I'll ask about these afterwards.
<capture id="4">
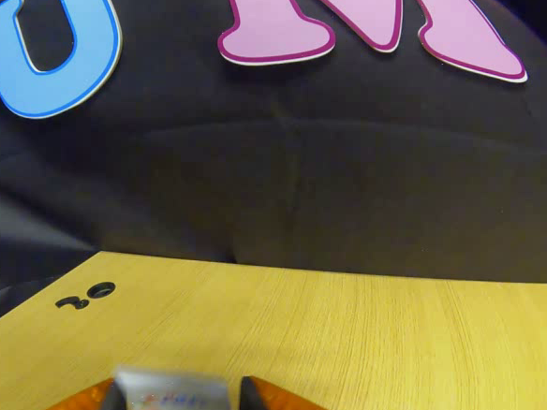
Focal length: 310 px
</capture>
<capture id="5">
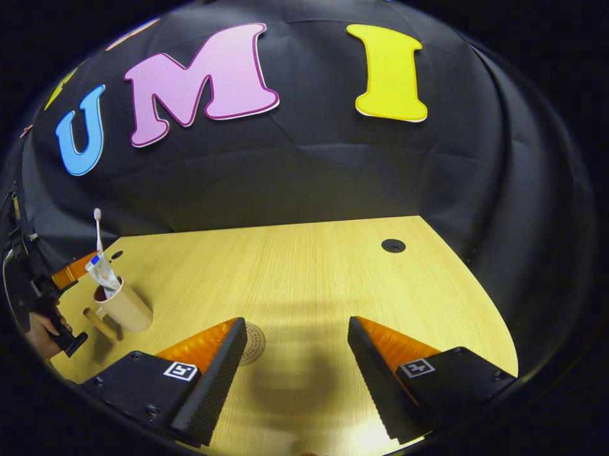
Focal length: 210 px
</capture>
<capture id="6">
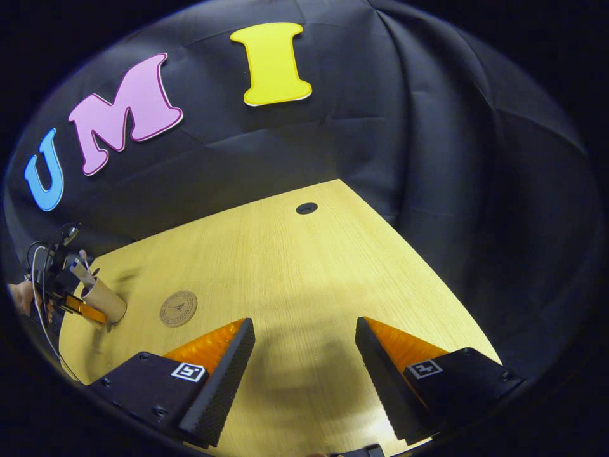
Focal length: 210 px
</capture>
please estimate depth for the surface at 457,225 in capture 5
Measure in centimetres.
about 47.4 centimetres
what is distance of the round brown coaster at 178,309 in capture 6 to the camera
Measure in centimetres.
about 28.5 centimetres
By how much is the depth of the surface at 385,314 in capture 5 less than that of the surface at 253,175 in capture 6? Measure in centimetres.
27.0 centimetres
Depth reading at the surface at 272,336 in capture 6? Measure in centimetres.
about 22.7 centimetres
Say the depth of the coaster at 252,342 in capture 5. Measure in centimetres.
about 24.0 centimetres
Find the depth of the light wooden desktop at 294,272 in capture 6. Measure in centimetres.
about 32.5 centimetres
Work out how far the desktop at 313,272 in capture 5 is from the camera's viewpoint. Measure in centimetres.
about 37.2 centimetres
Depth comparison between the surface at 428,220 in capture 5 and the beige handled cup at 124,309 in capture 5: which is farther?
the surface at 428,220 in capture 5
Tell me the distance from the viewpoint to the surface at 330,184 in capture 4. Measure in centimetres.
about 37.4 centimetres
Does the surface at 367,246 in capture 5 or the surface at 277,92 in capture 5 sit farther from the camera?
the surface at 367,246 in capture 5
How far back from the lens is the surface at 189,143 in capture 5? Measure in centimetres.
about 36.6 centimetres
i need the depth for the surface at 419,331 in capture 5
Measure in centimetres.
about 22.2 centimetres
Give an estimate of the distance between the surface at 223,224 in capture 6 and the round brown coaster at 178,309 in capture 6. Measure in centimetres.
about 29.1 centimetres
